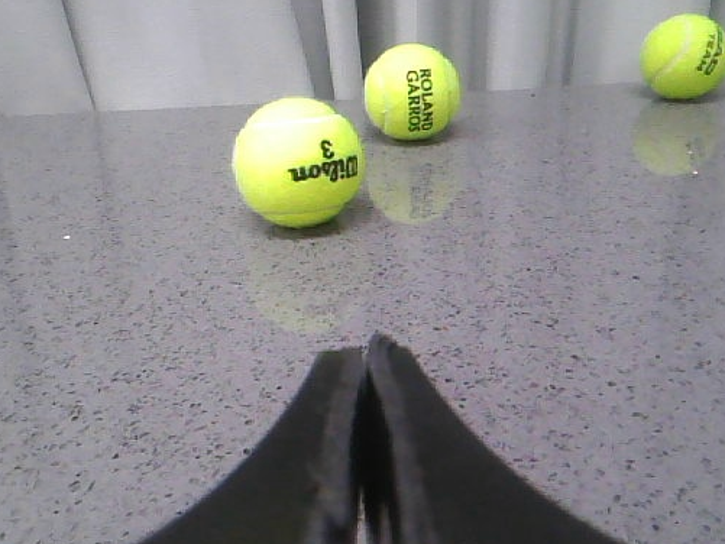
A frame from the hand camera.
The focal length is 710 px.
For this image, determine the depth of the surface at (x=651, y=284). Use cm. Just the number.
31.0
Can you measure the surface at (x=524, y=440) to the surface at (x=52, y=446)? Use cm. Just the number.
15.4
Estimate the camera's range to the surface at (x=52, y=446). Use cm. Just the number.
23.9
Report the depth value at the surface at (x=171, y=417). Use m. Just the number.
0.249
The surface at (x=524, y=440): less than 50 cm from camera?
Yep
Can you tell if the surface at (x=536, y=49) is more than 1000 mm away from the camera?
Nope
